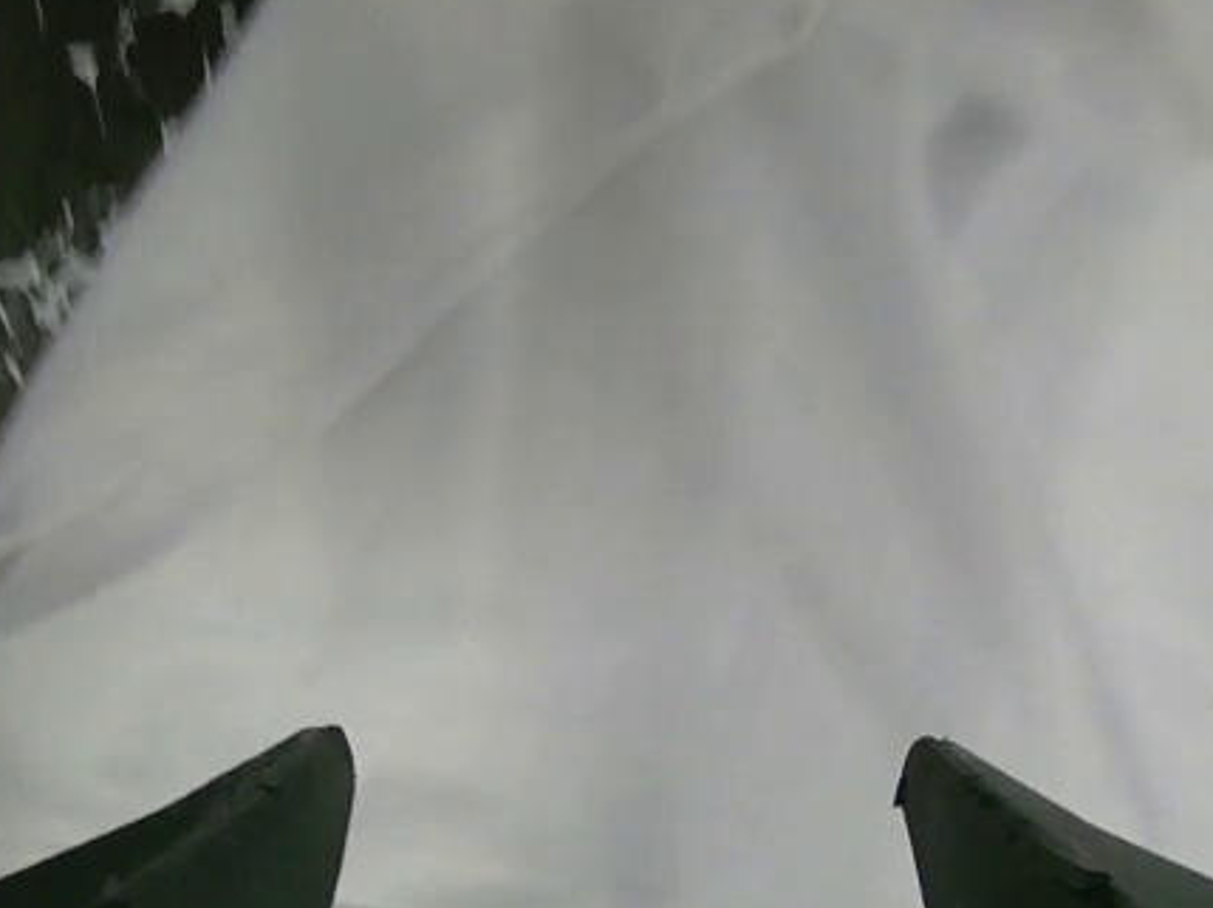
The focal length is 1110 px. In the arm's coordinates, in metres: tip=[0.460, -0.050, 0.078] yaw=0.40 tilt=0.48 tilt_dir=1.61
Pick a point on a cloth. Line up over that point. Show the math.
Cloth: pixel (660, 369)
Where the gripper would land: (565, 555)
Offset right in the picture: about 0.018 m
Offset up in the picture: about 0.036 m
Picture right, in the arm's axes = (cos(yaw), sin(yaw)) = (cos(0.40), sin(0.40)) = (0.921, 0.389)
Picture up, in the arm's axes = (-sin(yaw), cos(yaw)) = (-0.389, 0.921)
Move = offset right * picture right + offset up * picture up = 0.018 * (0.921, 0.389) + 0.036 * (-0.389, 0.921) = (0.003, 0.040) m
Goal = tip + move = (0.460, -0.050) + (0.003, 0.040) = (0.463, -0.010) m
Distance to move = sqrt(0.003^2 + 0.040^2) = 0.040 m
Lined up already (within 0.02 m)? 0.040 >= 0.02, so no
